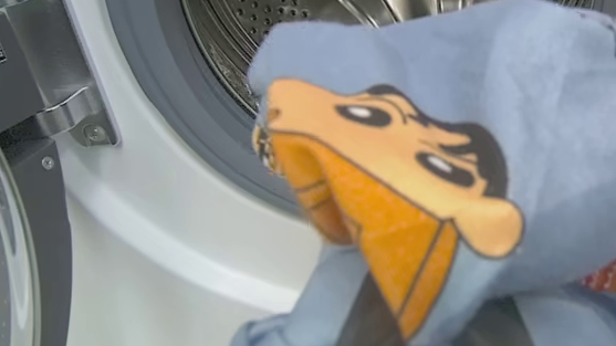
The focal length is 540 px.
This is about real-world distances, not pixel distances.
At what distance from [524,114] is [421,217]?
2.4 centimetres

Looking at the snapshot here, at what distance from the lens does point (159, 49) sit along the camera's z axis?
1.133ft

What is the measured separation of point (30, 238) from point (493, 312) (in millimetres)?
278

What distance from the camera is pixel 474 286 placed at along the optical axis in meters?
0.070

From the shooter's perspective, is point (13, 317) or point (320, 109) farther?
point (13, 317)

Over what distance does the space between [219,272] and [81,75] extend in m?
0.164

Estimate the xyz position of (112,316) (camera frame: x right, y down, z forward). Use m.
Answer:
(-0.136, 0.103, 0.445)

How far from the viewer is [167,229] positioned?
0.418m

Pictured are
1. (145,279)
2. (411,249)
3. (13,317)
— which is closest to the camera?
(411,249)

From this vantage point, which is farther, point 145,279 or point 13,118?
point 145,279

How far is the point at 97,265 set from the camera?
419 mm

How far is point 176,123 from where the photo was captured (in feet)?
1.219

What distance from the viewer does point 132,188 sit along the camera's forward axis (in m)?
0.402

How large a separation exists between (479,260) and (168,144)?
33.3 cm

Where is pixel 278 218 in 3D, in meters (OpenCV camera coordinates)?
(-0.019, 0.032, 0.407)

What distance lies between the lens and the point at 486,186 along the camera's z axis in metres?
0.072

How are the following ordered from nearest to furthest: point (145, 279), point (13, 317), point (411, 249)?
point (411, 249)
point (13, 317)
point (145, 279)

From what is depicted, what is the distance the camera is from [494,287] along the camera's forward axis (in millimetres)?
73

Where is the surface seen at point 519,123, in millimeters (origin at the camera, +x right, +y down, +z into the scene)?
(31, -7, 77)

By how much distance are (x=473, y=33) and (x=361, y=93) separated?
0.022 meters

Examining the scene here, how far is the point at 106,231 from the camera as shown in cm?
40.3

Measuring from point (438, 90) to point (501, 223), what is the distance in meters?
0.026

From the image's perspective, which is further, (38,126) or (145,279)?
(145,279)
